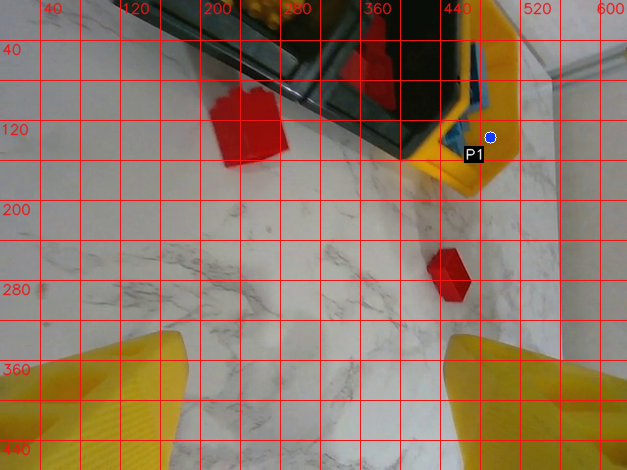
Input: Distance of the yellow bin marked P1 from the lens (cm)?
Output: 40cm
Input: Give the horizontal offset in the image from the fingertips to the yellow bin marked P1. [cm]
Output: right: 18cm
